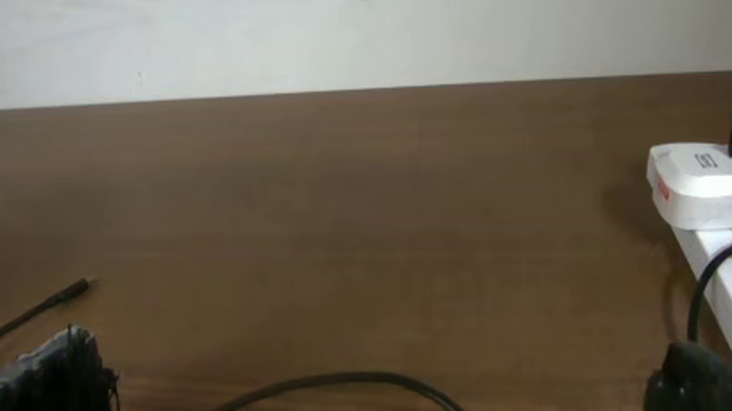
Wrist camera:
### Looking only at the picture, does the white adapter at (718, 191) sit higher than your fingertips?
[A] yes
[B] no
[A]

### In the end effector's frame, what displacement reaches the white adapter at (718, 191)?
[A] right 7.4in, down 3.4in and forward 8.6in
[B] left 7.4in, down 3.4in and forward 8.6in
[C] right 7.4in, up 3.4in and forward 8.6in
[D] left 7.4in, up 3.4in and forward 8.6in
[A]

